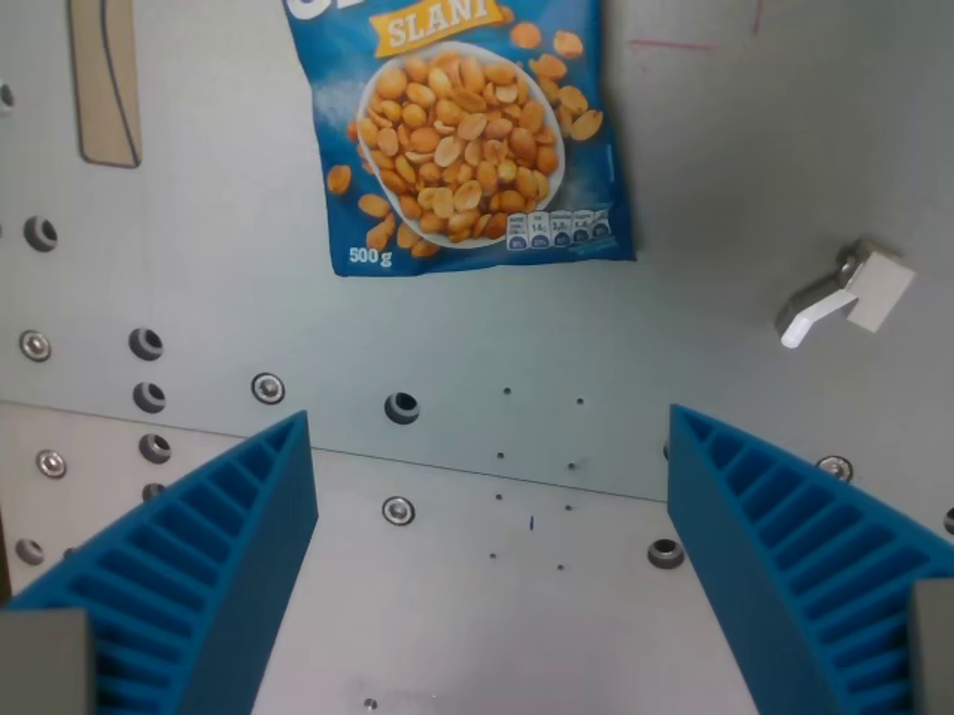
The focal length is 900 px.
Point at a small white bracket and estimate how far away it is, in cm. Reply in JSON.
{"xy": [847, 292], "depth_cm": 45.8}
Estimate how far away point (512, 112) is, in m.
0.43
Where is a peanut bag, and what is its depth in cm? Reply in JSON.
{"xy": [462, 127], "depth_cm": 44.0}
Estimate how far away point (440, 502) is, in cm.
59.5
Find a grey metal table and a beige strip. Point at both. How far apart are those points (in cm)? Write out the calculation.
Grey metal table: pixel (701, 164), depth ≈ 46.7 cm
Beige strip: pixel (105, 81), depth ≈ 50.6 cm
Difference across the image ≈ 32.7 cm
Depth difference = 50.6 - 46.7 = 3.9 cm
Straight-line distance = √(difference across the image² + depth difference²) = √(32.7² + 3.9²) = 32.9 cm
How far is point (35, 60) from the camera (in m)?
0.51
